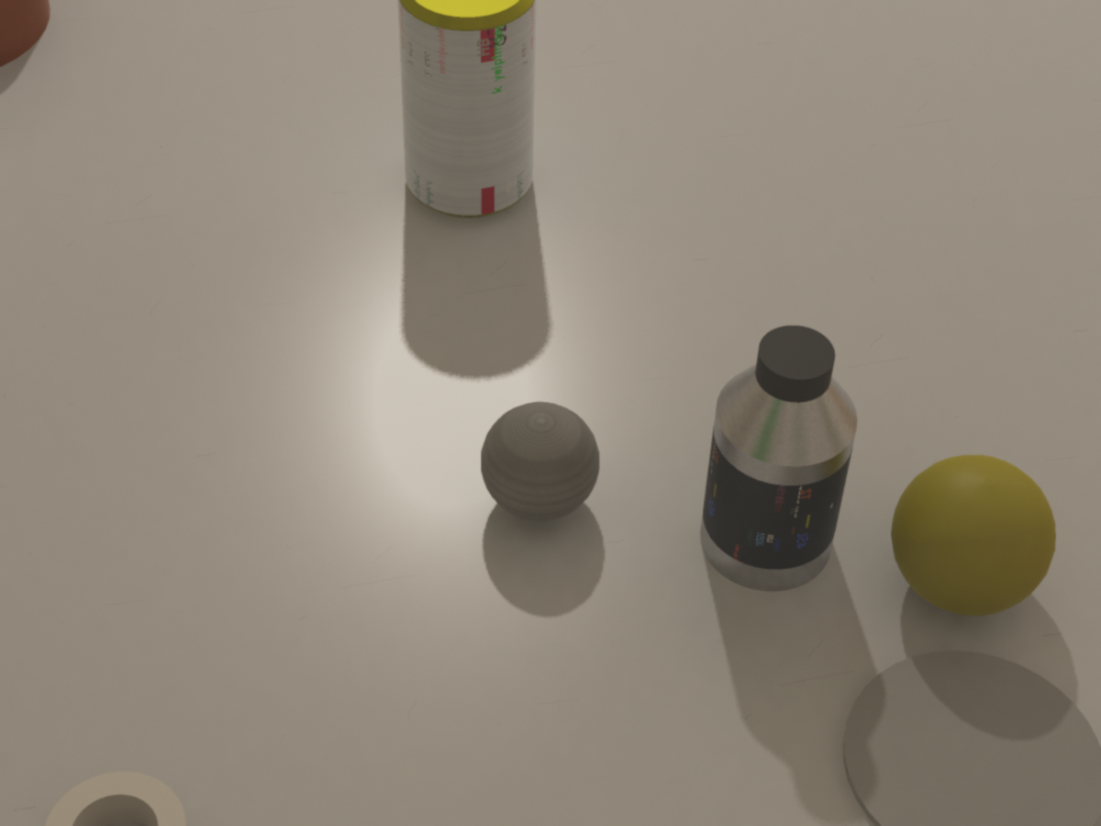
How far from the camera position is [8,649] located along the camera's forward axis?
777 mm

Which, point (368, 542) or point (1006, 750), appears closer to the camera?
point (1006, 750)

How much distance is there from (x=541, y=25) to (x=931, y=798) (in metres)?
0.528

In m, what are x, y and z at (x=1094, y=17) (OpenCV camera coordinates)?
(0.314, -0.228, 1.097)

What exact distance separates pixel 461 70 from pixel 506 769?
0.337 m

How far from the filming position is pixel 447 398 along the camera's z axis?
87.9 centimetres

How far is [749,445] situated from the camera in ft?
2.464

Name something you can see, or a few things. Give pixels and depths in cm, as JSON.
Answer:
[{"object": "ball", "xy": [973, 535], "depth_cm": 75.4}]

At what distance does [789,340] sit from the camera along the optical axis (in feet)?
2.446

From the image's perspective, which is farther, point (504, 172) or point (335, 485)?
point (504, 172)

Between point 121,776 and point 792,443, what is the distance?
0.287 m

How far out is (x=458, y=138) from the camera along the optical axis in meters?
0.923

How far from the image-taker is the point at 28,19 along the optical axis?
1.045 meters

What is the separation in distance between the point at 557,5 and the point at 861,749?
51.8 centimetres

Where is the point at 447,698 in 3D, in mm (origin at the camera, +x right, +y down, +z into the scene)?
(-42, 115, 765)

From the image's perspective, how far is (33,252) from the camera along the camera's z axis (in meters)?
0.940

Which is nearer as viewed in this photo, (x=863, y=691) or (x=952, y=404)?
(x=863, y=691)

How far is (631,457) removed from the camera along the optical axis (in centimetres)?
85.7
